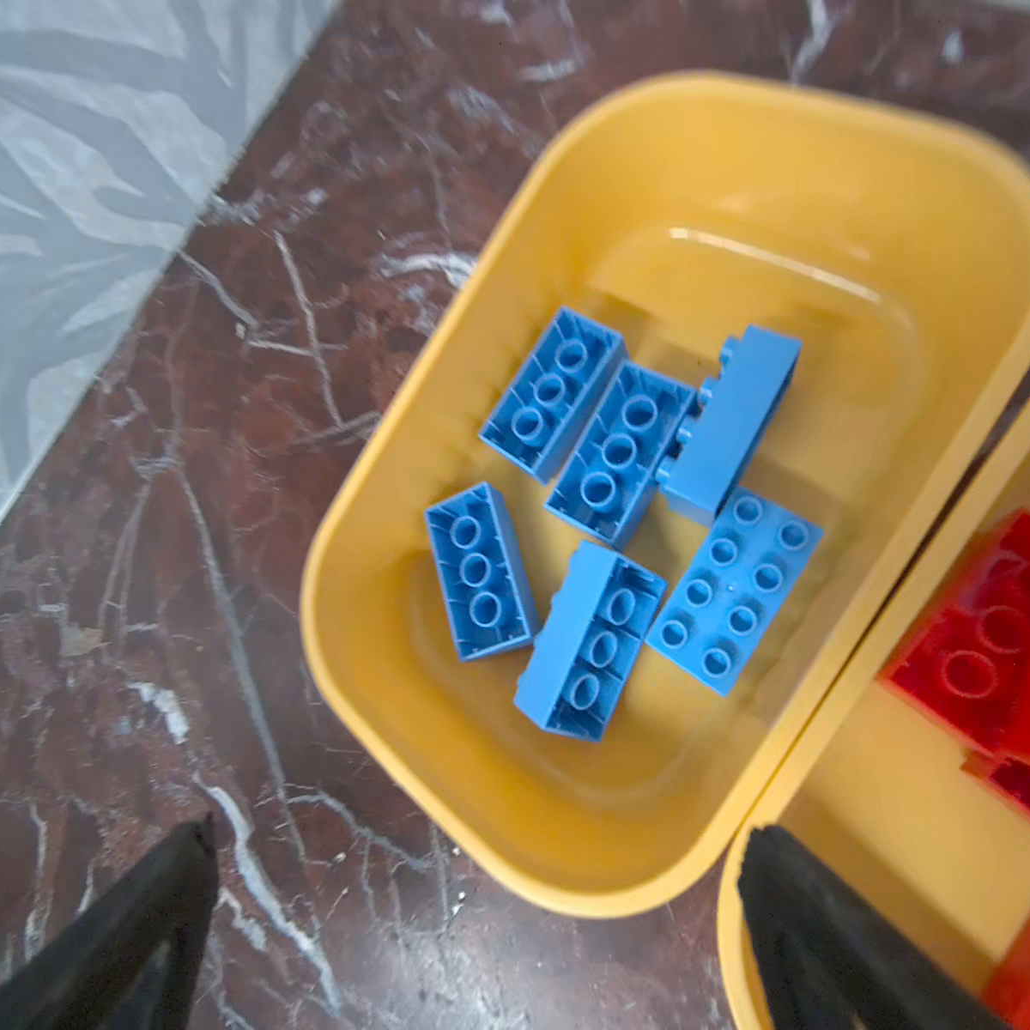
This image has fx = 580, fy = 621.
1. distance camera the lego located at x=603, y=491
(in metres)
Approx. 0.231 m.
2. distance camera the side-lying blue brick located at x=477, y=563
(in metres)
Approx. 0.245 m.
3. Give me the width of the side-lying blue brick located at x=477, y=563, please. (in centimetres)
Approx. 3.7 cm.
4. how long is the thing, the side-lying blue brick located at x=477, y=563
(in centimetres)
Approx. 6.6 cm.
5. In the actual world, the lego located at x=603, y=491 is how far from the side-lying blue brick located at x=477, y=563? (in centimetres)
Approx. 5.9 cm.
